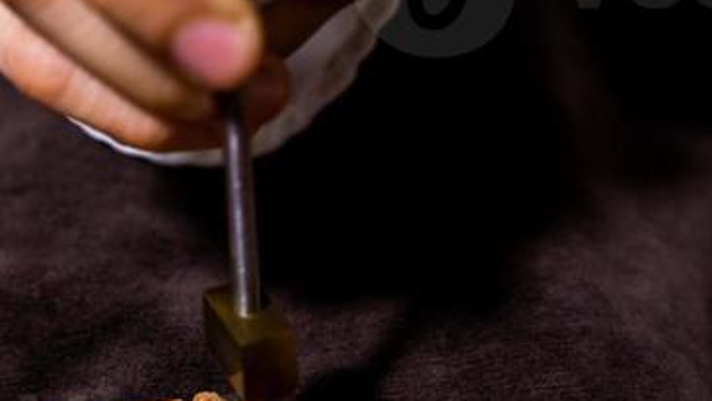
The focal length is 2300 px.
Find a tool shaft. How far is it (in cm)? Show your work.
Location: (242, 207)
Edges: (234, 90), (249, 314)
Apparent size = √((249 − 234)² + (314 − 90)²) = 225 px
Actual size ≈ 3.3 cm
Distance = focal length × actual size ÷ apparent size = 2300 × 3.3 ÷ 225 = 33.7 cm
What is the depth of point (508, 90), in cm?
44.3
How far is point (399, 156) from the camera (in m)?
0.42
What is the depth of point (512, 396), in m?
0.37
